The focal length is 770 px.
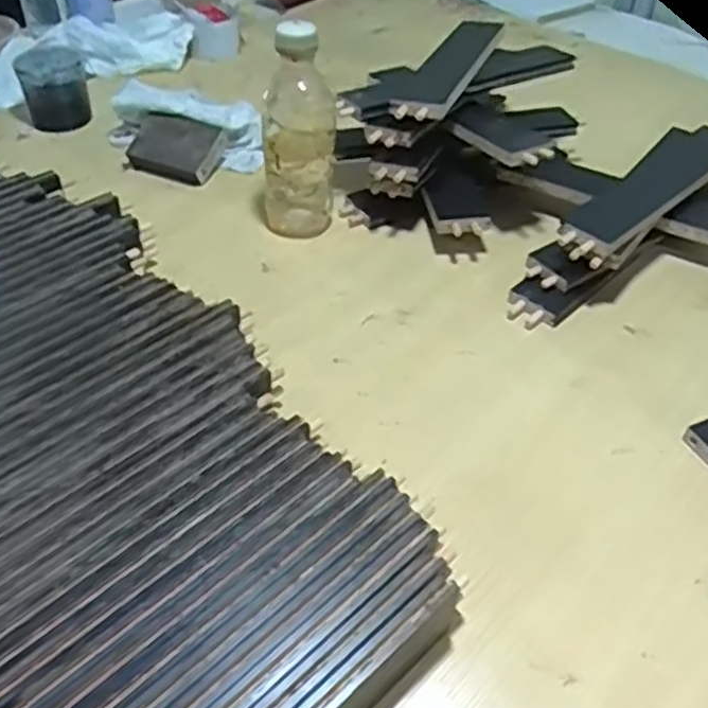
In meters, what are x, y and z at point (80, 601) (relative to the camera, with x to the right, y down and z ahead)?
(-0.163, 0.148, 0.456)

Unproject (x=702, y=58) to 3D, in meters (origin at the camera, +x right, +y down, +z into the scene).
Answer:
(0.577, -0.489, 1.275)

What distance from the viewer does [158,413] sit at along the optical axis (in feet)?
1.864

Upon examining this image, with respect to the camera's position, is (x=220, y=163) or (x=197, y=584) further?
(x=220, y=163)

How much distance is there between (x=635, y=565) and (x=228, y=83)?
0.917 metres

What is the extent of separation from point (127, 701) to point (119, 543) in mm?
102

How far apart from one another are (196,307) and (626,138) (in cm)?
66.8

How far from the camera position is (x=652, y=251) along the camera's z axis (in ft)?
2.716

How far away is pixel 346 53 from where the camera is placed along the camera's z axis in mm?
1320

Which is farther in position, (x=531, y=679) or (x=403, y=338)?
(x=403, y=338)

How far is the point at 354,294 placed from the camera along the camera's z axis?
771mm

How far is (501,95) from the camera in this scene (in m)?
1.001

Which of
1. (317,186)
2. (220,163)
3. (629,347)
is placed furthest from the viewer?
(220,163)

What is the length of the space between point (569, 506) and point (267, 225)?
1.437 ft

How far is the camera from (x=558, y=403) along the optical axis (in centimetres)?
66.8

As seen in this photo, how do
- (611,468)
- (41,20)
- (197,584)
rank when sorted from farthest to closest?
(41,20)
(611,468)
(197,584)

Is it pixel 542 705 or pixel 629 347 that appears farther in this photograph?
pixel 629 347

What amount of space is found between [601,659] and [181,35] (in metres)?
0.994

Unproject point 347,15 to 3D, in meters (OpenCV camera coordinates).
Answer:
(-0.012, -0.592, 1.343)

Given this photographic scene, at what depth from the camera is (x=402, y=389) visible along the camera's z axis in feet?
2.210

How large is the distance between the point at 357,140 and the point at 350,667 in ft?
1.907

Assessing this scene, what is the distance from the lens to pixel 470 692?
479 millimetres

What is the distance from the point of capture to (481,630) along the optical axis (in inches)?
20.03
